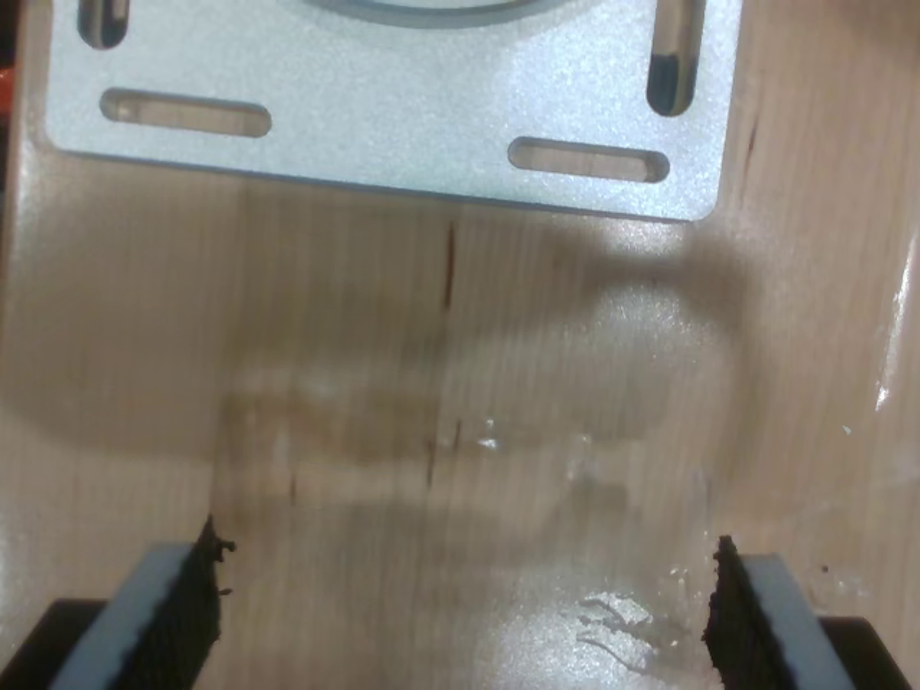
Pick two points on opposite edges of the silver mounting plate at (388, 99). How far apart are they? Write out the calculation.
True size ~ 13.1 cm
Opposite edges: (50, 54), (726, 110)
Apparent size = sqrt((726 - 50)**2 + (110 - 54)**2) = 678 px
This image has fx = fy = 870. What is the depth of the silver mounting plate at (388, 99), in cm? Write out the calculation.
Distance from the camera = focal length * true size / apparent size = 870 * 13.1 / 678 = 16.8 cm
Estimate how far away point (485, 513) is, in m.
0.19
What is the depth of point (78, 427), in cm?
18.1
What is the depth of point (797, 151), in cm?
18.2
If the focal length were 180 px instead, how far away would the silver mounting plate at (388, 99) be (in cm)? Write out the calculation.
Distance from the camera = focal length * true size / apparent size = 180 * 13.1 / 678 = 3.5 cm
